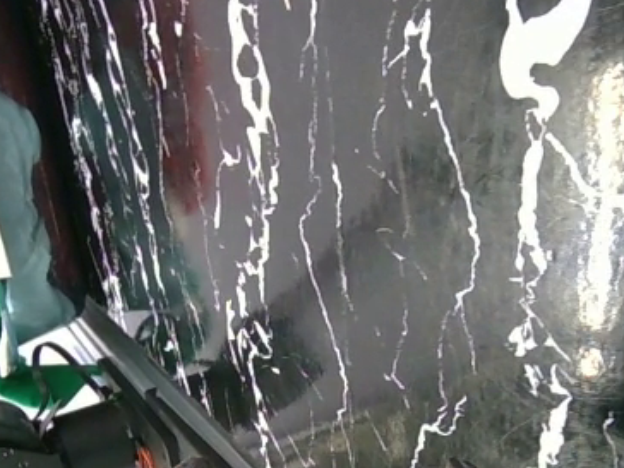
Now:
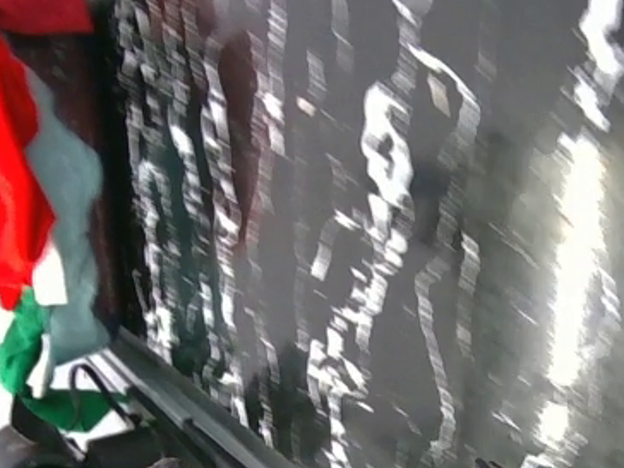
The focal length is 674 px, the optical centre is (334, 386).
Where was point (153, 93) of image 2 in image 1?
[67, 39]
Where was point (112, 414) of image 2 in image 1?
[85, 387]
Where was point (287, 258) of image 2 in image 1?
[193, 210]
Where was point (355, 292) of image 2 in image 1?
[252, 243]
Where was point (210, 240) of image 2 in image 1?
[134, 198]
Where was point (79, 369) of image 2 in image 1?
[43, 345]
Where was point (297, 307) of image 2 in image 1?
[209, 265]
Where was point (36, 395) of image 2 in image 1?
[3, 374]
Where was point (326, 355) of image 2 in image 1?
[238, 315]
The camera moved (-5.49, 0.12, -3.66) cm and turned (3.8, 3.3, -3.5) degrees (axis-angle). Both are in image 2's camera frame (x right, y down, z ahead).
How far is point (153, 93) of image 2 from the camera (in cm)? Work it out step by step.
Same point in image 1: (67, 39)
Lens distortion: small
With the camera's turn undone = (67, 39) rotated by (-3.8, -3.3, 3.5) degrees = (51, 70)
Parallax in x = 51 − 153 = -102 px
Pixels from centre = 51 − 334 = -283 px
Depth = (focal length × move right − pixels from centre × move ahead) / parallax = (674 × (-5.49) − (-283) × (-3.66)) / (-102) = (-3700.26 − 1035.78) / (-102) = -4736.04 / (-102) = 46.4 cm
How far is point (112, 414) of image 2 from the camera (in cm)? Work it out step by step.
Same point in image 1: (85, 387)
Lens distortion: small
With the camera's turn undone = (85, 387) rotated by (-3.8, -3.3, 3.5) degrees = (38, 415)
Parallax in x = 38 − 112 = -74 px
Pixels from centre = 38 − 334 = -296 px
Depth = (focal length × move right − pixels from centre × move ahead) / parallax = (674 × (-5.49) − (-296) × (-3.66)) / (-74) = (-3700.26 − 1083.36) / (-74) = -4783.62 / (-74) = 64.6 cm
